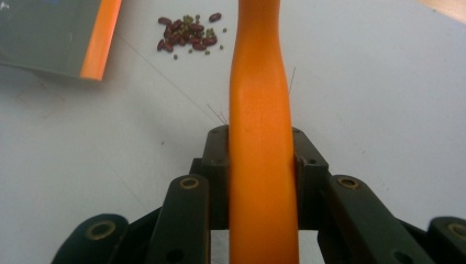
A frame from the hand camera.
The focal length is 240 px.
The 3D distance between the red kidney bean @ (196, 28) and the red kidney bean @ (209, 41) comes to 0.02m.
